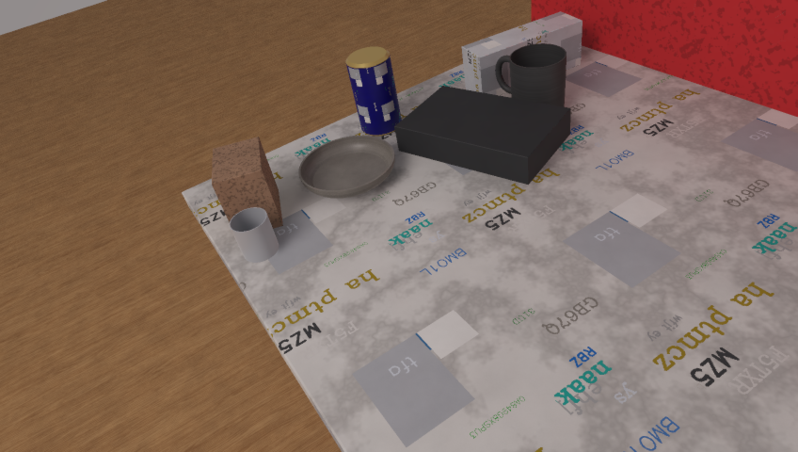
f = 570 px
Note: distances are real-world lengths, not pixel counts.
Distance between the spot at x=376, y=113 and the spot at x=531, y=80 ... 23.1 cm
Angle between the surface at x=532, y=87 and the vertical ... 1°
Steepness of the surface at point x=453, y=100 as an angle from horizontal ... 0°
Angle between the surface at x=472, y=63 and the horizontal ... 90°
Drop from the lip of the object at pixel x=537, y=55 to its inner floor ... 8.1 cm
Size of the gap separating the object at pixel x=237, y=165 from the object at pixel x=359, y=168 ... 3.6 cm
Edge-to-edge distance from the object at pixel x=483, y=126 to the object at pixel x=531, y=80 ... 0.9 cm
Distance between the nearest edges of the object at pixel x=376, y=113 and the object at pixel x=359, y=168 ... 3.7 cm
